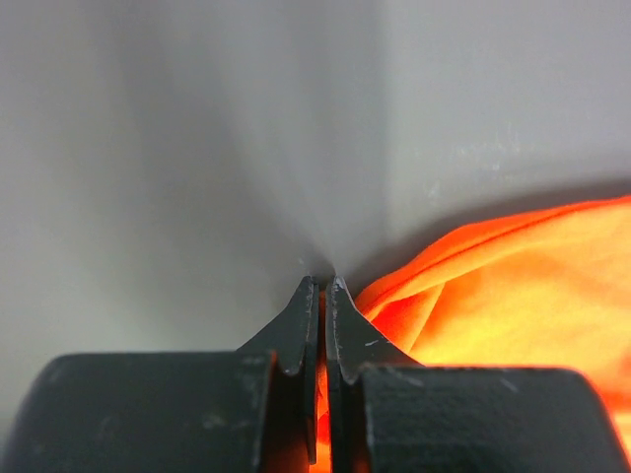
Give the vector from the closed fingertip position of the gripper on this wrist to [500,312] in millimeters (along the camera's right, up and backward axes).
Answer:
(70, -11, -2)

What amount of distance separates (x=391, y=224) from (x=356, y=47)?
0.197 feet

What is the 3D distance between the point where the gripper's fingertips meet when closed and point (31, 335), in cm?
11.9

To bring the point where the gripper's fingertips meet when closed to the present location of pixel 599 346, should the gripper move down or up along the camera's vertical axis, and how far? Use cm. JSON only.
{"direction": "down", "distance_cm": 2.8}

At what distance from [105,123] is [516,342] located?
17.4cm

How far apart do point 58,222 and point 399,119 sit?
0.123 metres

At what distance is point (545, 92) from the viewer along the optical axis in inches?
4.89

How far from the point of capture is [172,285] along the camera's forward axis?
0.147m

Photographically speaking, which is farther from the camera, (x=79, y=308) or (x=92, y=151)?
(x=79, y=308)

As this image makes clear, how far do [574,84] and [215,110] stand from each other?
0.116 m

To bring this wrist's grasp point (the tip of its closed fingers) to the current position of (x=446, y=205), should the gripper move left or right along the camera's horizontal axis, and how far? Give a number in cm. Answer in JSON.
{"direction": "right", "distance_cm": 4.4}

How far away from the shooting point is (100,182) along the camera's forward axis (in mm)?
130

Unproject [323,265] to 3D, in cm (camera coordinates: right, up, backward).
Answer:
(0.1, -1.1, -14.6)

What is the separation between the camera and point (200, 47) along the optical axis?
115 mm

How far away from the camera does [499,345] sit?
158 mm

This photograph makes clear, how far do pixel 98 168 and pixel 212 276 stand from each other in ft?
0.177

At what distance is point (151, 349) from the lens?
15.9 cm

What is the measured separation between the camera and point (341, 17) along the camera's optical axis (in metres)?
0.114

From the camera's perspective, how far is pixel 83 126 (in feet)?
0.402

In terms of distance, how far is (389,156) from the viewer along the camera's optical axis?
131mm

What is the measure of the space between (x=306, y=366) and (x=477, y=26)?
0.111 meters

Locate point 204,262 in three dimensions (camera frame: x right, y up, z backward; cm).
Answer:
(-4.3, -1.0, -14.4)

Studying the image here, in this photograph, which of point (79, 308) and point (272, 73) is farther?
point (79, 308)

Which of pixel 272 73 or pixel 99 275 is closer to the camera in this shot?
pixel 272 73

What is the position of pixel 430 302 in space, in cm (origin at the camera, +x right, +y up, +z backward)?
(4.2, -2.5, -14.8)
